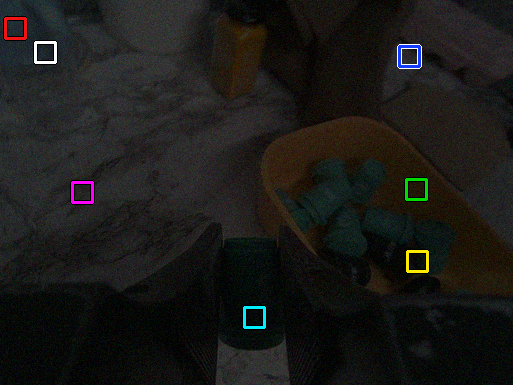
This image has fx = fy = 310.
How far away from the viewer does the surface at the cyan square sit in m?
0.125

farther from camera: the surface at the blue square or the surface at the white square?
surface at the blue square

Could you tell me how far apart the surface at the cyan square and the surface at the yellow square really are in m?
0.200

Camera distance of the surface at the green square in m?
0.304

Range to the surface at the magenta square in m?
0.272

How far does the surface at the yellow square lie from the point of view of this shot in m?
0.268

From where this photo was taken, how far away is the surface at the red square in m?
0.284

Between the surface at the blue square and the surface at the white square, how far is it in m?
0.531

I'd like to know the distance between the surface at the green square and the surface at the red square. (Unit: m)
0.405

